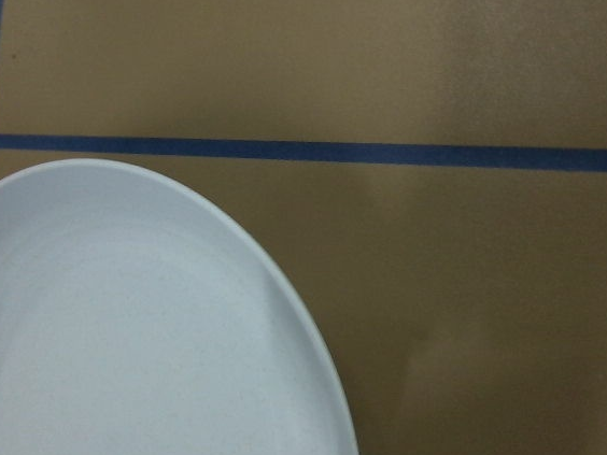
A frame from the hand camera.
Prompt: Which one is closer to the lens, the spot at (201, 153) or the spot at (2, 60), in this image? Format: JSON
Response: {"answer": "spot at (201, 153)"}

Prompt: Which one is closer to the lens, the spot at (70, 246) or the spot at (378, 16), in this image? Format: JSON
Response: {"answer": "spot at (70, 246)"}

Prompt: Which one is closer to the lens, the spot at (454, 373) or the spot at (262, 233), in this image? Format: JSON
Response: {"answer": "spot at (454, 373)"}

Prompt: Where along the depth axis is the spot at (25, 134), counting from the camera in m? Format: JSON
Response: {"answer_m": 0.362}

